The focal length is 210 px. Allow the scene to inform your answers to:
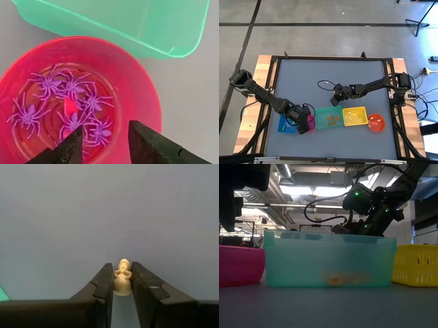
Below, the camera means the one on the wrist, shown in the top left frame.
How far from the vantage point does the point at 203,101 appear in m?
0.243

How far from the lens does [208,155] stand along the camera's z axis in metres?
0.247

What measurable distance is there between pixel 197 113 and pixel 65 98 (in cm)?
14.9

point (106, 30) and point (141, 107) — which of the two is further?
point (141, 107)

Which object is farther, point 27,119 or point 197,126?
point 197,126

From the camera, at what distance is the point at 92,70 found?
17.0 centimetres

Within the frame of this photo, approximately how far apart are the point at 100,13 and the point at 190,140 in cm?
16.2

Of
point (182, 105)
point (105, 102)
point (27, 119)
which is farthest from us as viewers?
point (182, 105)

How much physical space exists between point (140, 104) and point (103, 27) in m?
0.073

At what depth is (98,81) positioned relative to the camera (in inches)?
6.92

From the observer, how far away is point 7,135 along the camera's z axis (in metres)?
0.140

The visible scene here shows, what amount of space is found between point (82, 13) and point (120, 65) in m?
0.065

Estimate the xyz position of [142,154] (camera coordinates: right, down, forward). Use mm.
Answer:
(13, 29, 84)

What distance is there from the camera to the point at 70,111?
16.9 cm

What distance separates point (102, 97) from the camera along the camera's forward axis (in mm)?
179

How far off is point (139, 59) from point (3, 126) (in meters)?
0.134

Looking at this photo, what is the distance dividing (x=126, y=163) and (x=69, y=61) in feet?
0.302

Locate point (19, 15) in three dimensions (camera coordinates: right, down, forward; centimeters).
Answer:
(-7.1, -5.2, 16.1)

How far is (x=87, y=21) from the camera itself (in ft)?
0.359

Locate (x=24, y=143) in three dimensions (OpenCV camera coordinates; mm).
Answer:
(-65, 48, 154)

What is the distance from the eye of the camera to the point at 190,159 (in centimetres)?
6.8

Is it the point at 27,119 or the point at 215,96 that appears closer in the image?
the point at 27,119

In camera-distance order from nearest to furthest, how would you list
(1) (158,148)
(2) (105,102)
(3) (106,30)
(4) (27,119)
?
(1) (158,148)
(3) (106,30)
(4) (27,119)
(2) (105,102)
